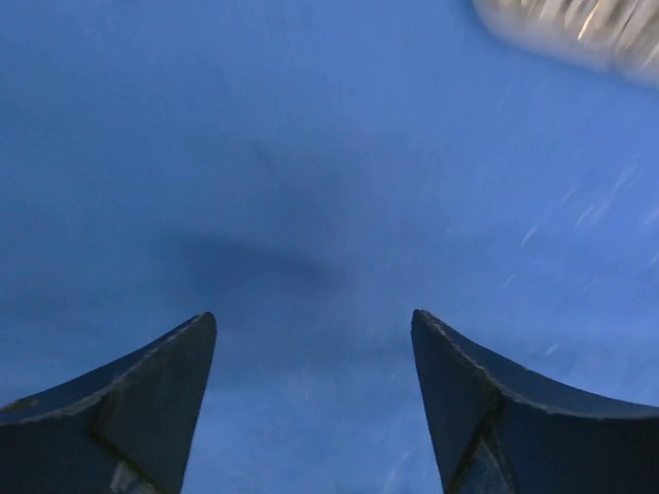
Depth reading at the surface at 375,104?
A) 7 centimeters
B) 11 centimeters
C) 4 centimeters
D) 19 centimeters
D)
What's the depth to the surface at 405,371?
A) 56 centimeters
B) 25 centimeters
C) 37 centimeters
B)
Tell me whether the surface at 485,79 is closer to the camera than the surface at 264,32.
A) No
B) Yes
A)
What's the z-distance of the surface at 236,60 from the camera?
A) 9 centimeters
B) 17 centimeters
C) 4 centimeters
B)
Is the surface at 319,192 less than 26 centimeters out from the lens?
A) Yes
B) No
A)
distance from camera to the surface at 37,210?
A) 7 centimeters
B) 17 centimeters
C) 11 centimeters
B)
